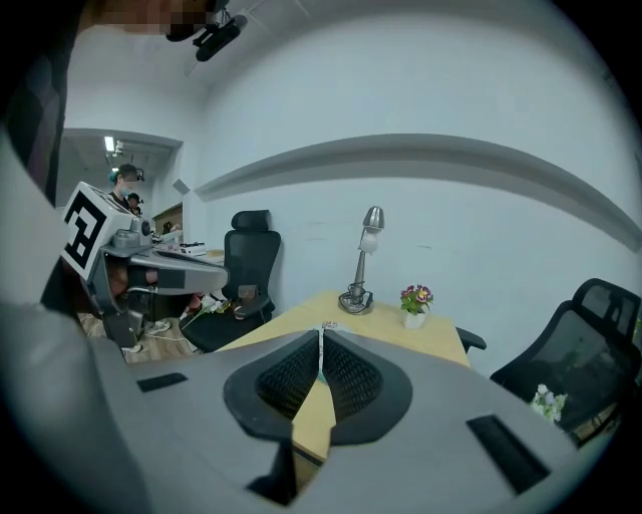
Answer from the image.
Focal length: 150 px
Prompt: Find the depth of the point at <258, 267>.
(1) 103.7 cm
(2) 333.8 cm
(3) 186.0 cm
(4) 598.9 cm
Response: 1

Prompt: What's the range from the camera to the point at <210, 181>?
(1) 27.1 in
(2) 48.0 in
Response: 2

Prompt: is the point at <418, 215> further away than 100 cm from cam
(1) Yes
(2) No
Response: 2

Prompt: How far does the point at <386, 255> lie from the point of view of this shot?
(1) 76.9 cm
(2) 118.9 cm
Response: 1

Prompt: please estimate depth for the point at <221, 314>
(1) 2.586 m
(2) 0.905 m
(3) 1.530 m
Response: 2

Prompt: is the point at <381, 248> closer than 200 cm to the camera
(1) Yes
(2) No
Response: 1

